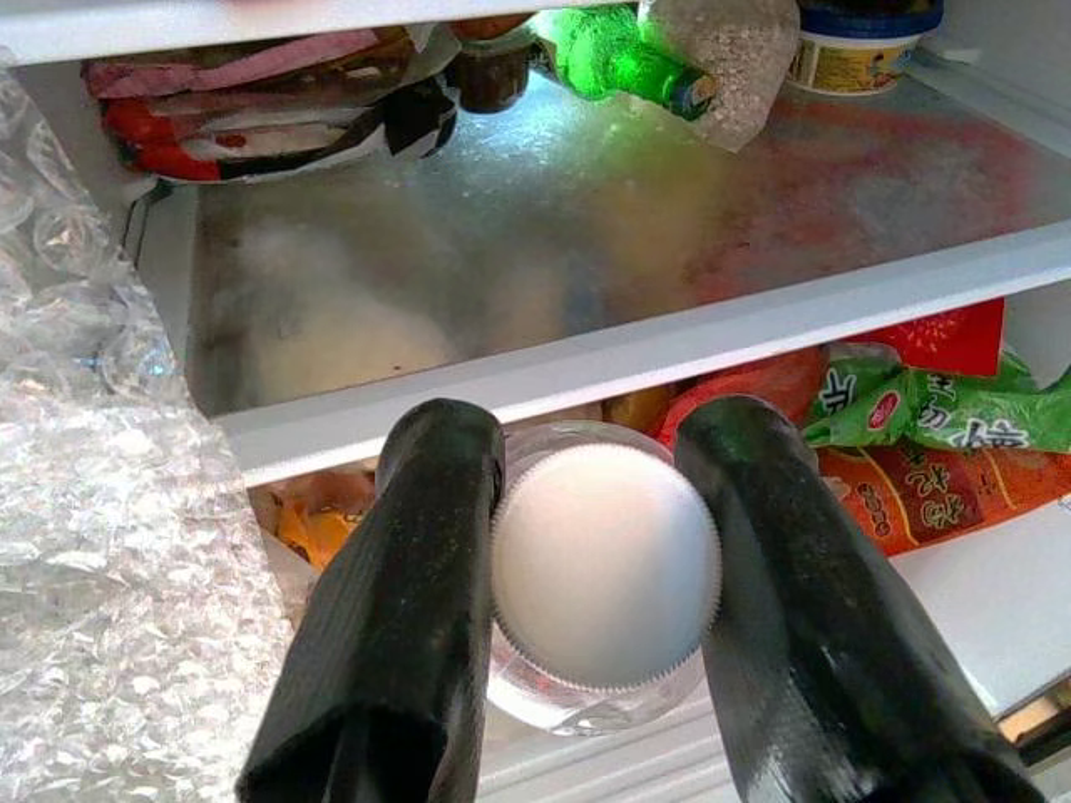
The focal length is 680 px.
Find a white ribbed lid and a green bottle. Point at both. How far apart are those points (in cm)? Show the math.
White ribbed lid: pixel (604, 552), depth ≈ 7.9 cm
Green bottle: pixel (593, 49), depth ≈ 43.5 cm
Gap across the image ≈ 25.0 cm
Depth gap = 43.5 - 7.9 = 35.6 cm
Distance = √(gap across the image² + depth gap²) = √(25.0² + 35.6²) = 43.5 cm
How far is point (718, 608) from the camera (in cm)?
8.1
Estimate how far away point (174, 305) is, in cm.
31.4
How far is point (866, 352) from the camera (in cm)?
41.8
